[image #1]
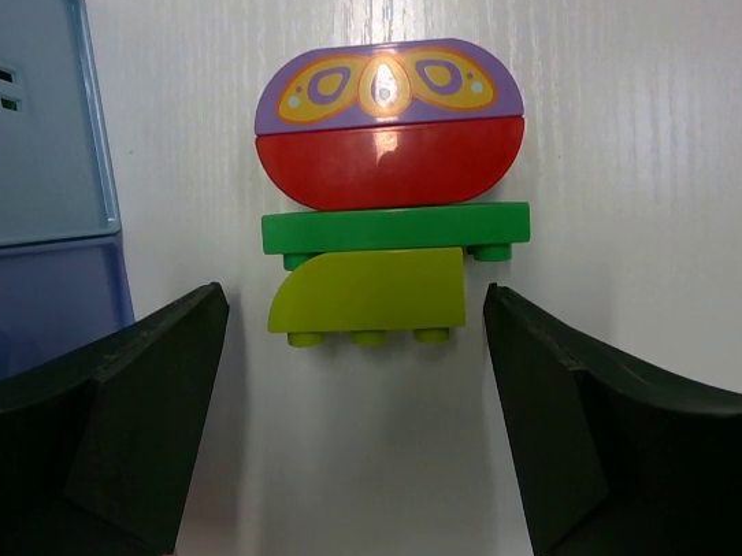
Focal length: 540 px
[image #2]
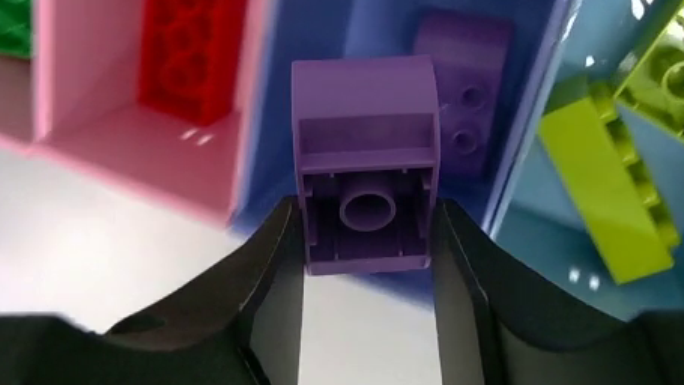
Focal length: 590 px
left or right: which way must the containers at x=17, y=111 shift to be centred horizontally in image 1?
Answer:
Right.
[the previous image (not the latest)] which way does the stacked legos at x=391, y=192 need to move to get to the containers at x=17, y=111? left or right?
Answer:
Left.
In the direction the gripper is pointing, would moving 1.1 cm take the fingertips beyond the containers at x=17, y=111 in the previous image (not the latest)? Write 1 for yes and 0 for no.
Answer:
0
